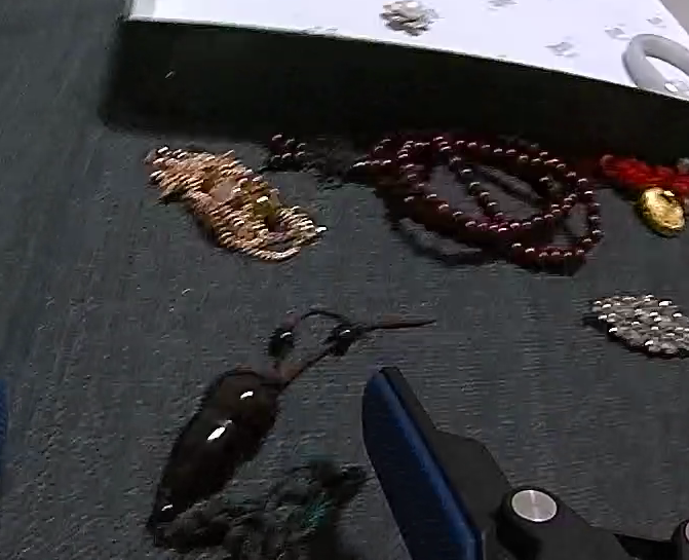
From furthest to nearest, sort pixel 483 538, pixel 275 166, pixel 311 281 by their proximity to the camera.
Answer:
pixel 275 166, pixel 311 281, pixel 483 538

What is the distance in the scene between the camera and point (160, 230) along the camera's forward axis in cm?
16.8

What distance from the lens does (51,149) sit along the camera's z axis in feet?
0.578

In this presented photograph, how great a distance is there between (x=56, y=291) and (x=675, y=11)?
15.84 inches

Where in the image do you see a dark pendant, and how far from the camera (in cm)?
(223, 447), 12.8 cm

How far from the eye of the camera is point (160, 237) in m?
0.167

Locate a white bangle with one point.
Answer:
(685, 67)

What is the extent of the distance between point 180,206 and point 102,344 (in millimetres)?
49

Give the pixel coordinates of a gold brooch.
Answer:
(238, 206)

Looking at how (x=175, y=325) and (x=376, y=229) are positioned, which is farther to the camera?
(x=376, y=229)

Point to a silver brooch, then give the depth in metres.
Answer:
(646, 324), 0.183 metres

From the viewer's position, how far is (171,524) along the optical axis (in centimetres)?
12.2

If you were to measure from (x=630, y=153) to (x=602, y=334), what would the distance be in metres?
0.083

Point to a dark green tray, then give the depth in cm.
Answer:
(392, 82), 19.3 cm

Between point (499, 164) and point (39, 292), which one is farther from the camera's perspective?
point (499, 164)

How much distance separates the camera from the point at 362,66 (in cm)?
18.7

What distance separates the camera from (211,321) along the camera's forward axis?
0.156 m

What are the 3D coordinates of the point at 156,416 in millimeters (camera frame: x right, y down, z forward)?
(-42, 32, 138)

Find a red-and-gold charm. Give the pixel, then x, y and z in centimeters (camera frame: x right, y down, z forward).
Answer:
(656,190), at (12.3, -3.0, 22.3)

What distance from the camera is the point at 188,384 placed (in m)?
0.145

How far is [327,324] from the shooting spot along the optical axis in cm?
16.4

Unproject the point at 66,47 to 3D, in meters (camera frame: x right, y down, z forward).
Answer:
(-0.100, -0.086, 0.206)

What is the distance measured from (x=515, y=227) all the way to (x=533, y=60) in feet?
0.391
